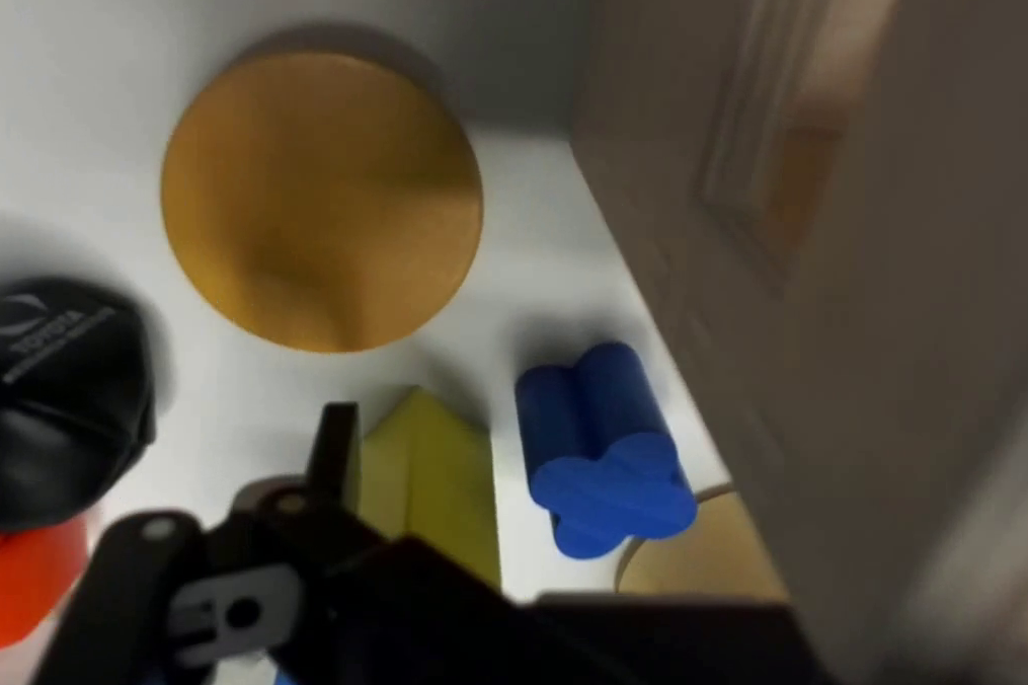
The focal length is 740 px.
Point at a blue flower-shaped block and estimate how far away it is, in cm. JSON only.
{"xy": [603, 456], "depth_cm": 17.3}
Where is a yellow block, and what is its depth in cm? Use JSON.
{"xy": [432, 486], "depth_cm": 17.9}
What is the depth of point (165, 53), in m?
0.161
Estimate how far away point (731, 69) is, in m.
0.090
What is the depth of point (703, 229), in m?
0.094
